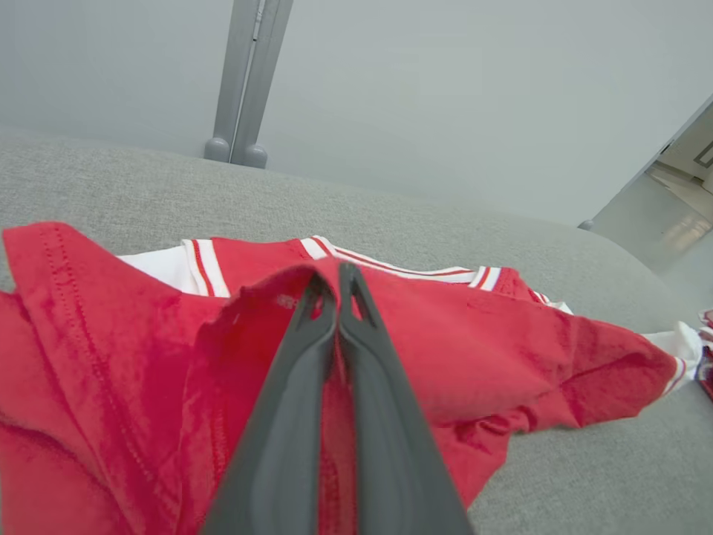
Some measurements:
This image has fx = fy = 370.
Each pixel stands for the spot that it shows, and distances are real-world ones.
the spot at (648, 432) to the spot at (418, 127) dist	55.1 centimeters
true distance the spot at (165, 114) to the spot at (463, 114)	51.7 centimeters
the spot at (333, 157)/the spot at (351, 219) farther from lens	the spot at (333, 157)
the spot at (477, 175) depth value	78.9 centimeters
